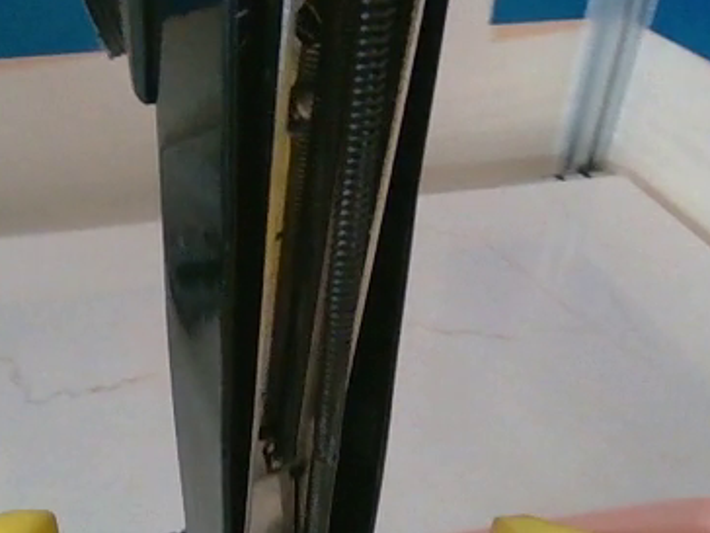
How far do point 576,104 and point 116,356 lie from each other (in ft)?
1.78

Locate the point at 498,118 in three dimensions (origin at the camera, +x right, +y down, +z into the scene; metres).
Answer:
(0.143, -0.150, 0.801)

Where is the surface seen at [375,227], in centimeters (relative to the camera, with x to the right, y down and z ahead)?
(0.2, -0.4, 7.8)

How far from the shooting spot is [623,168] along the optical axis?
809 millimetres

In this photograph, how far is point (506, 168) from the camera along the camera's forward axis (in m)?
0.84

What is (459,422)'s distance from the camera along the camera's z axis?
0.48 metres

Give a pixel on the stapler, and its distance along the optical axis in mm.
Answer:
(227, 196), 72 mm

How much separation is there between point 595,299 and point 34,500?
0.42 metres

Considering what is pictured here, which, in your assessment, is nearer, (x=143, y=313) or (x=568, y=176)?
(x=143, y=313)

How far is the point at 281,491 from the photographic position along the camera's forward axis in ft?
0.33

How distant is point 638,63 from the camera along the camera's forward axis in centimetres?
77.0

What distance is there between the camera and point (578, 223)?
0.69 meters

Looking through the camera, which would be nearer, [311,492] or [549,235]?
[311,492]

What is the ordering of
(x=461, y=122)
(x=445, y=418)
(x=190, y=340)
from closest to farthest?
(x=190, y=340) → (x=445, y=418) → (x=461, y=122)

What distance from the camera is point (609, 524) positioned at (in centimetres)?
39.1

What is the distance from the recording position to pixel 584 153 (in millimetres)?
831

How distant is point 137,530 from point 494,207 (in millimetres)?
438
